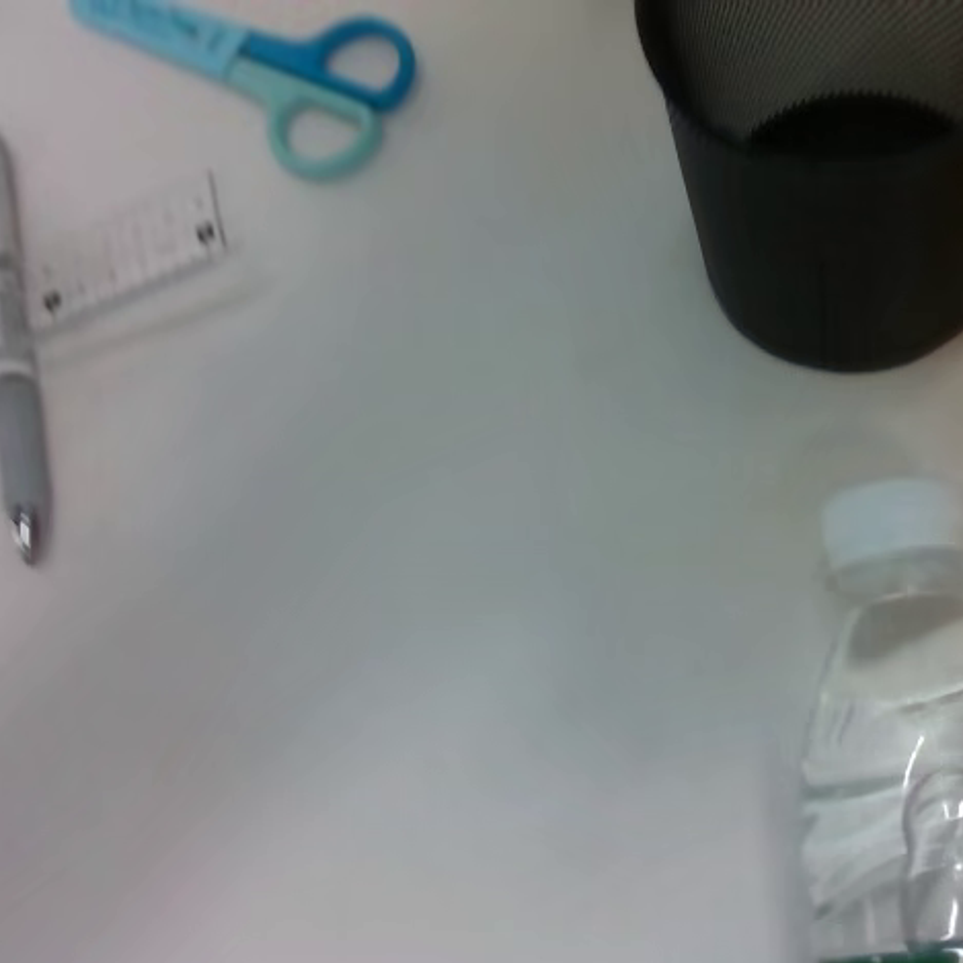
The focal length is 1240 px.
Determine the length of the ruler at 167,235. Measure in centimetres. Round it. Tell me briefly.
Physically, the ruler at 167,235 is about 6 centimetres in length.

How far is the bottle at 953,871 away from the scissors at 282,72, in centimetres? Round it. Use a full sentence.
The real-world distance between the bottle at 953,871 and the scissors at 282,72 is approximately 29 centimetres.

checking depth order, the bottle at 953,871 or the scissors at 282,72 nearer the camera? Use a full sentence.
Of the bottle at 953,871 and the scissors at 282,72, nearest the camera position is the bottle.

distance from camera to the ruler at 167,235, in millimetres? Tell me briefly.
The ruler at 167,235 is at a depth of 369 millimetres.

